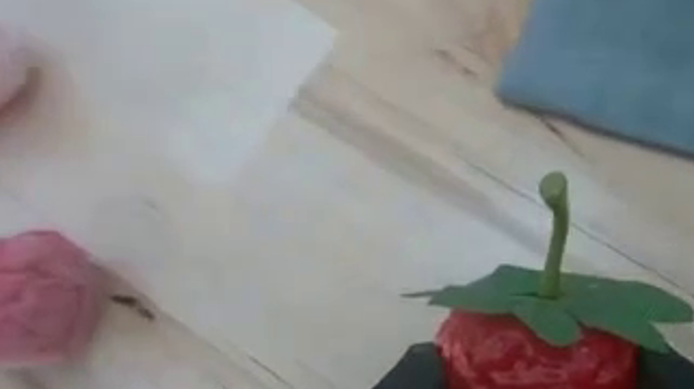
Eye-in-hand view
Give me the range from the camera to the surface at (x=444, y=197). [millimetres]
140

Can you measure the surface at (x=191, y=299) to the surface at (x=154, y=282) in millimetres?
9

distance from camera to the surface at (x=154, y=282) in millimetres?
153

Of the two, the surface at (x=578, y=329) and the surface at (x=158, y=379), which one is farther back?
surface at (x=158, y=379)

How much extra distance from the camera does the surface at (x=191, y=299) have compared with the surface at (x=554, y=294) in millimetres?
44

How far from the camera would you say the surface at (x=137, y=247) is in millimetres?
156

